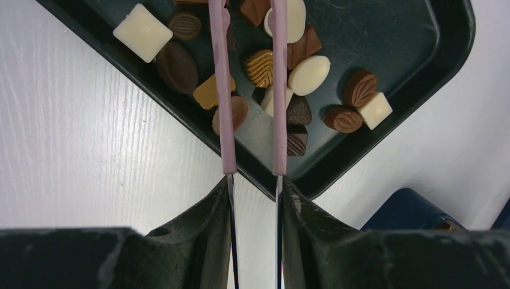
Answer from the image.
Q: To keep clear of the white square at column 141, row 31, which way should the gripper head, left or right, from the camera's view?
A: right
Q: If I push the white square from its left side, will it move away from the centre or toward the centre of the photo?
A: toward the centre
